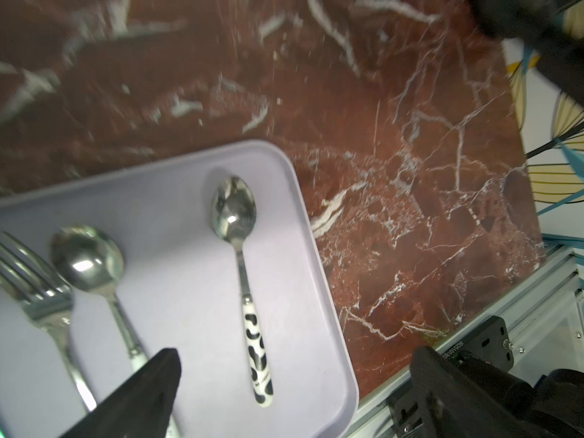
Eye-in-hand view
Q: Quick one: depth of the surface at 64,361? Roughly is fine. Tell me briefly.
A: Depth: 172 millimetres.
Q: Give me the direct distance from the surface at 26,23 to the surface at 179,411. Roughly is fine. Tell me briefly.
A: Somewhere around 286 millimetres.
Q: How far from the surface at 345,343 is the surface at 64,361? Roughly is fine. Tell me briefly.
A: That's roughly 231 millimetres.
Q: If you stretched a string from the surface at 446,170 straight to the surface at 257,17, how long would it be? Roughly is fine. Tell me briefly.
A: Somewhere around 271 millimetres.
